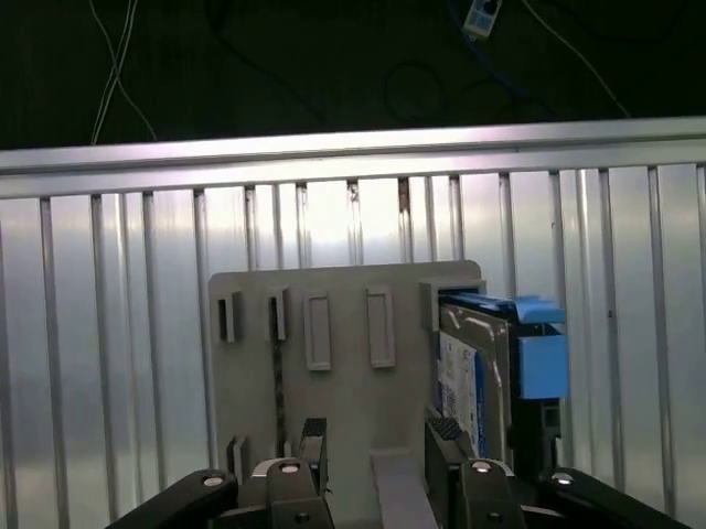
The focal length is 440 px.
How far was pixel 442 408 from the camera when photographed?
302 millimetres

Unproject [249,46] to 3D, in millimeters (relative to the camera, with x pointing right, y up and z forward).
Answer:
(-271, 600, 1171)

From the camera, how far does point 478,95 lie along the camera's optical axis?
1.180m

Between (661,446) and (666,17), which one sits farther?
(666,17)

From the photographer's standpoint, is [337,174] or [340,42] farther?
[340,42]

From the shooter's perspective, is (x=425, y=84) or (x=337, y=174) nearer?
(x=337, y=174)

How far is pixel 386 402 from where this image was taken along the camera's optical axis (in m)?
0.330

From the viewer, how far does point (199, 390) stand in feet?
1.108

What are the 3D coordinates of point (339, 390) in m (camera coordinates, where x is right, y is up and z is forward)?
(-0.008, -0.091, 0.330)

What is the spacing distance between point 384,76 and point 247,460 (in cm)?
109.2

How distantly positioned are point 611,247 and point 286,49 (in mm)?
1078

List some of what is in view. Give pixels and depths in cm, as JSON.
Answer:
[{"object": "grey fixture", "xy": [332, 308], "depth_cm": 33.0}, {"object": "disk", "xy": [478, 370], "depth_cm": 22.4}]

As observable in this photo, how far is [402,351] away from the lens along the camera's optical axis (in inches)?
13.00

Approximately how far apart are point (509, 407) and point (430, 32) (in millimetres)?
1216

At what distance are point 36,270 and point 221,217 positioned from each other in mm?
148

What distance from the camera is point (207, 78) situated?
3.848 feet

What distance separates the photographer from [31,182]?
337 millimetres

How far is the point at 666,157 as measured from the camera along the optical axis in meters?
0.342
